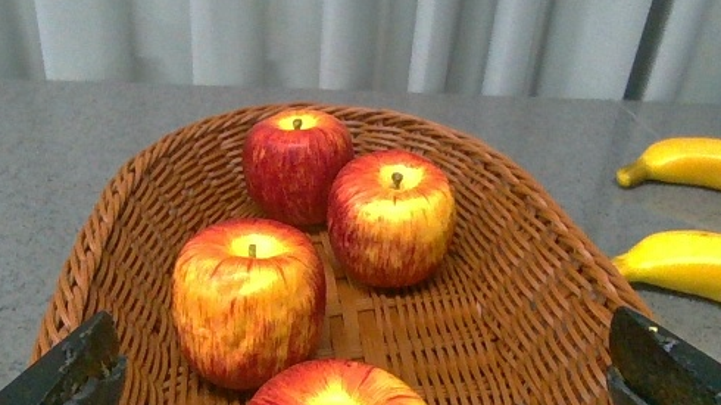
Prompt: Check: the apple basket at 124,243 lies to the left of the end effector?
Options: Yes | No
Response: Yes

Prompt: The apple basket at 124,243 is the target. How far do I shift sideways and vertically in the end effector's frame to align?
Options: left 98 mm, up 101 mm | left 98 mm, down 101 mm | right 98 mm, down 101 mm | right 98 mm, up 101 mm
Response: left 98 mm, down 101 mm

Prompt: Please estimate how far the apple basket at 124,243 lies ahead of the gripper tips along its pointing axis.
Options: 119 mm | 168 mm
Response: 168 mm

